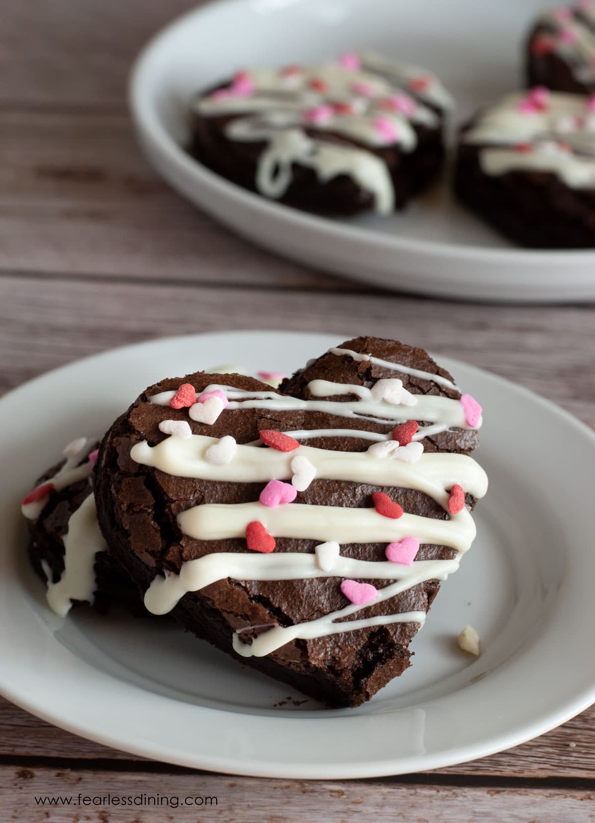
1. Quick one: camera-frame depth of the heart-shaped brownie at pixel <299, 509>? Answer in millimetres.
262 millimetres
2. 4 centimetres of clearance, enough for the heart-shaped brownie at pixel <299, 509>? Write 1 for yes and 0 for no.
0
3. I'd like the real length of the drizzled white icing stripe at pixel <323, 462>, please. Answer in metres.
0.070 metres
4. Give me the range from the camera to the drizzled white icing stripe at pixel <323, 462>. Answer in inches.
10.5 inches
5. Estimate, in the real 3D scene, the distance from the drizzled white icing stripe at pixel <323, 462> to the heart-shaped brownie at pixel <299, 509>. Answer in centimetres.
1.2 centimetres
